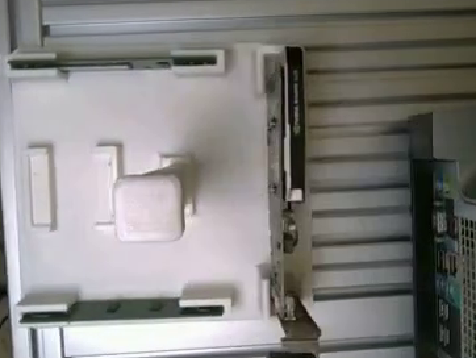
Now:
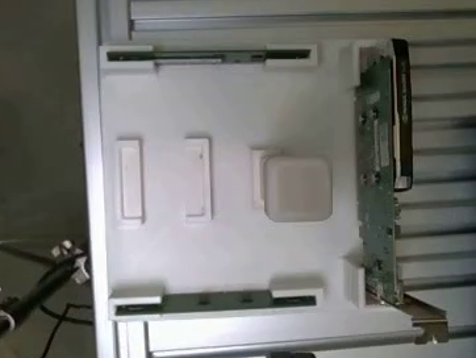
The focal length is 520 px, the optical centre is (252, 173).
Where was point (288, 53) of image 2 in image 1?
[195, 59]
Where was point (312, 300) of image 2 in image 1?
[220, 310]
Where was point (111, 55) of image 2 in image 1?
[14, 64]
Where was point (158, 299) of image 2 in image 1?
[65, 307]
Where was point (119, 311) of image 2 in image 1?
[24, 318]
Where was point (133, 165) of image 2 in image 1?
[42, 172]
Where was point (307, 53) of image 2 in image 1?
[213, 59]
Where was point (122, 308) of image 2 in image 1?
[29, 315]
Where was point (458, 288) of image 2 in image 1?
[381, 298]
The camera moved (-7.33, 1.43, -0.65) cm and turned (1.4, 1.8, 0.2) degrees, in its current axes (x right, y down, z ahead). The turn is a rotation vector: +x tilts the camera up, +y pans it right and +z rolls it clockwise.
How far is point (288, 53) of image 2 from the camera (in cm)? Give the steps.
In image 1: (195, 59)
Lens distortion: small
With the camera's turn undone = (195, 59) rotated by (-1.4, -1.8, -0.2) degrees = (178, 72)
Disparity in x = 178 - 288 = -110 px
Pixels from centre = 178 - 252 = -74 px
Depth = (focal length * move right - pixels from centre * move ahead) / disparity = (520 * (-7.33) - (-74) * (-0.65)) / (-110) = (-3811.6 - 48.1) / (-110) = -3859.7 / (-110) = 35.1 cm
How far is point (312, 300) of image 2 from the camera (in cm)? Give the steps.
In image 1: (220, 310)
Lens distortion: small
With the camera's turn undone = (220, 310) rotated by (-1.4, -1.8, -0.2) degrees = (204, 324)
Disparity in x = 204 - 312 = -108 px
Pixels from centre = 204 - 252 = -48 px
Depth = (focal length * move right - pixels from centre * move ahead) / disparity = (520 * (-7.33) - (-48) * (-0.65)) / (-108) = (-3811.6 - 31.2) / (-108) = -3842.8 / (-108) = 35.6 cm
